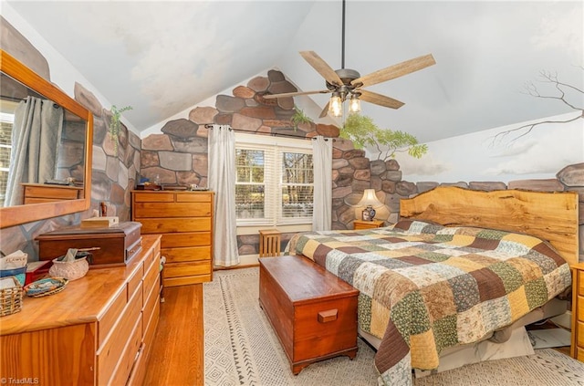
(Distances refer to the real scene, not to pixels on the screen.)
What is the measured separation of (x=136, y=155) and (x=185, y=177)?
2.34 feet

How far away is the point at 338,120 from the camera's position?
15.5 feet

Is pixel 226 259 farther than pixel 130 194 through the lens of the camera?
Yes

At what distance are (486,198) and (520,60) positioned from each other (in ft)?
4.79

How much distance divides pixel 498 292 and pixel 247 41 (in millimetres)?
3348

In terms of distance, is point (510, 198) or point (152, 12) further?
point (510, 198)

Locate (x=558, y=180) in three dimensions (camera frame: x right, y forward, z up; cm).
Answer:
(262, 242, 13)

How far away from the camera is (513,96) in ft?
8.39

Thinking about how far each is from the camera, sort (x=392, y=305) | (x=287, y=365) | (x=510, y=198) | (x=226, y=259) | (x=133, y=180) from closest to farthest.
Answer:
(x=392, y=305) < (x=287, y=365) < (x=510, y=198) < (x=133, y=180) < (x=226, y=259)

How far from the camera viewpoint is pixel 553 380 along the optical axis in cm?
173

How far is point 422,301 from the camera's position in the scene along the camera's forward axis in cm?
148

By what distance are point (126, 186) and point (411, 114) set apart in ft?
12.8

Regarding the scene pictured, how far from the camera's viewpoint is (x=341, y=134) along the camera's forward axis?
4.46 meters

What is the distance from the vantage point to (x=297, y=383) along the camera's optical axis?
1663 millimetres

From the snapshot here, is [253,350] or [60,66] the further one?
[253,350]

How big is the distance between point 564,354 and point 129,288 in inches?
129

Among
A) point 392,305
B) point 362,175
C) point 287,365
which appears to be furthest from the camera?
point 362,175

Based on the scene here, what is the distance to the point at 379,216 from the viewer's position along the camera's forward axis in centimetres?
461

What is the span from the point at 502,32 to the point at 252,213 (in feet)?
12.3

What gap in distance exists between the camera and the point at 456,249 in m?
2.47

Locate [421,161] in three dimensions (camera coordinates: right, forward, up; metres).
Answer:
(2.05, 3.91, 0.49)

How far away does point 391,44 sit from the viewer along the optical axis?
277 centimetres

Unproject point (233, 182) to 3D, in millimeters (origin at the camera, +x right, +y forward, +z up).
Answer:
(-940, 3941, 175)
